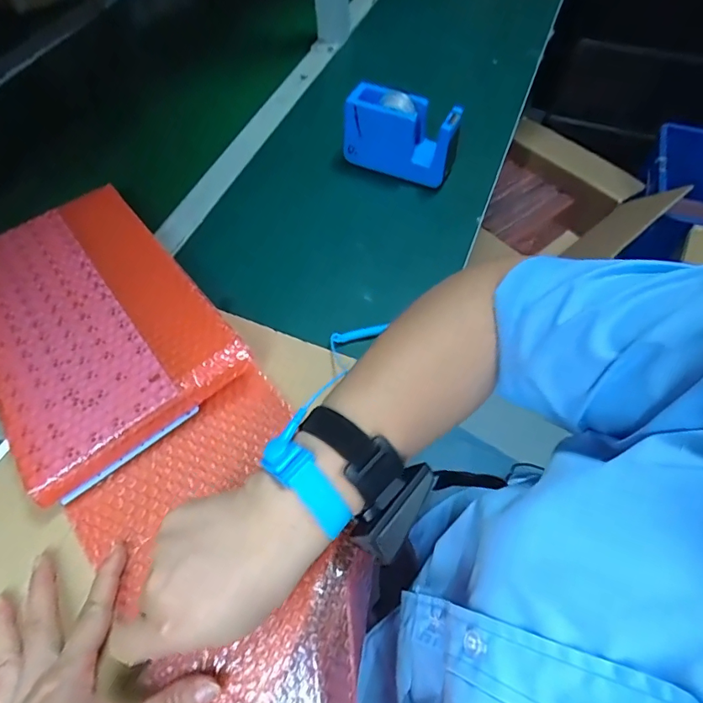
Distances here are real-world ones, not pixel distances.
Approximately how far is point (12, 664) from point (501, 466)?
0.511 metres

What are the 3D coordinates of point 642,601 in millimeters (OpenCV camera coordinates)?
(120, 103, 194)

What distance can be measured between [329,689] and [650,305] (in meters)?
0.304

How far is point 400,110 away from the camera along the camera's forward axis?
0.518 metres

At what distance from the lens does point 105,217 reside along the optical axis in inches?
20.25

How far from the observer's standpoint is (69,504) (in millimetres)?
369

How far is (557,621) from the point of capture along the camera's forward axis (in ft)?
0.702

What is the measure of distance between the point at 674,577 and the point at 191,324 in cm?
36.7

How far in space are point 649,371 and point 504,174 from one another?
1336 millimetres

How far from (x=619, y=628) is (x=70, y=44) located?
1.205 metres

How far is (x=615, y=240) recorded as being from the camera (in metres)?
1.299

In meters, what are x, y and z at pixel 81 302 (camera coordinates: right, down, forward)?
(-0.254, -0.046, 0.443)

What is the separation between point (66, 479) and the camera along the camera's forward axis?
0.354 meters

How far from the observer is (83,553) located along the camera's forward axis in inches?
13.93

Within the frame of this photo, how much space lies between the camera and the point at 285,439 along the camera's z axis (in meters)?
0.293

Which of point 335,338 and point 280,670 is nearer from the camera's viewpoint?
point 280,670

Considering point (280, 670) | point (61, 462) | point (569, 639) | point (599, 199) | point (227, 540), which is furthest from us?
point (599, 199)

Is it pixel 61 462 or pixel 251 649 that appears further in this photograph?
pixel 61 462

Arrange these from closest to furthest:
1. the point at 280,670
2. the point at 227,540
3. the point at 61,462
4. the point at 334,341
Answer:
the point at 227,540 → the point at 280,670 → the point at 61,462 → the point at 334,341

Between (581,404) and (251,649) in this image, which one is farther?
(251,649)

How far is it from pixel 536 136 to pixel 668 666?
4.888 feet

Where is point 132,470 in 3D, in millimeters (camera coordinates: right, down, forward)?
(-179, 97, 385)

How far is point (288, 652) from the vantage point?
1.029 ft
